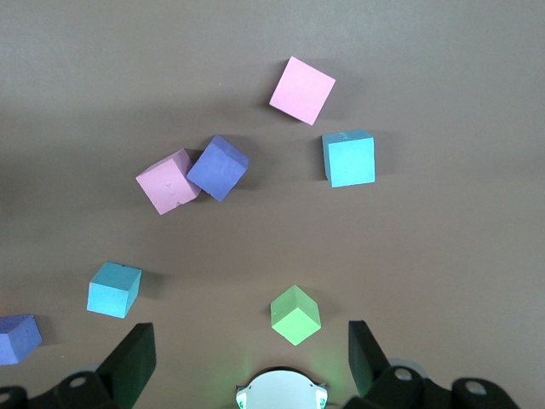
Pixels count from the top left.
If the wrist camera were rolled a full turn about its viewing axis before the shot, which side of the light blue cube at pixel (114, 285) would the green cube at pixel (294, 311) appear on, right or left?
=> right
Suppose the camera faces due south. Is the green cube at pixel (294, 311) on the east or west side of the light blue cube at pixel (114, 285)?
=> west
